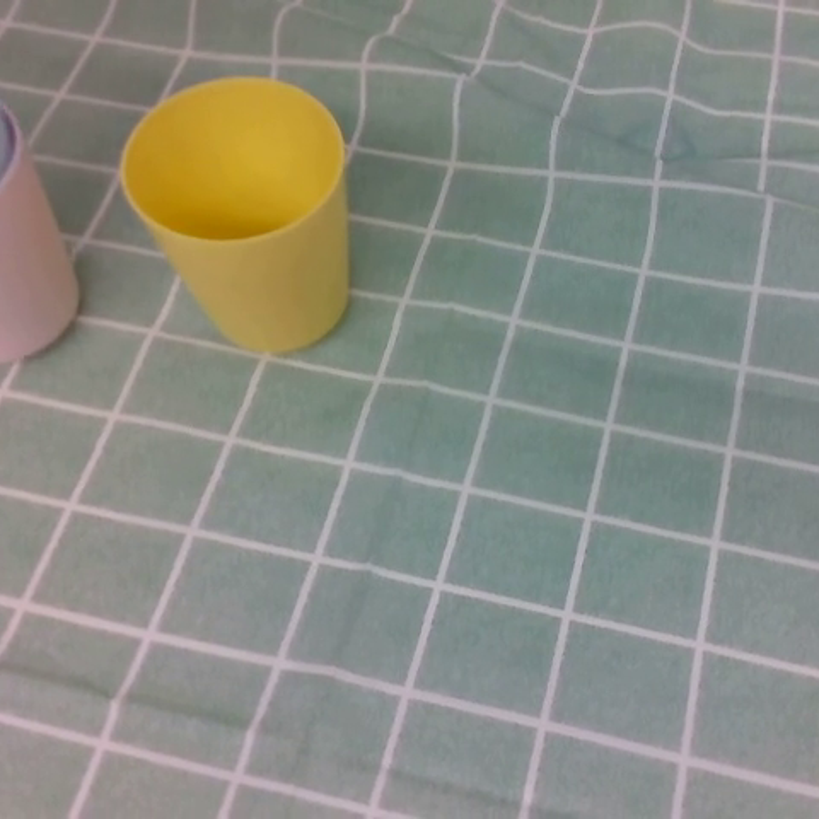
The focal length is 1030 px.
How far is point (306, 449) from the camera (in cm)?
40.4
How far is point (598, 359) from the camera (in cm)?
42.8
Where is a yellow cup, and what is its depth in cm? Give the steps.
Location: (232, 169)
Opposite edges: (186, 88), (335, 323)
Size in the image = √((335 − 186)² + (323 − 88)²) = 278 px
Actual size ≈ 10.3 cm
Depth = focal length × actual size ÷ size in the image = 1030 × 10.3 ÷ 278 = 38.2 cm
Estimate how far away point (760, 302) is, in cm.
44.0
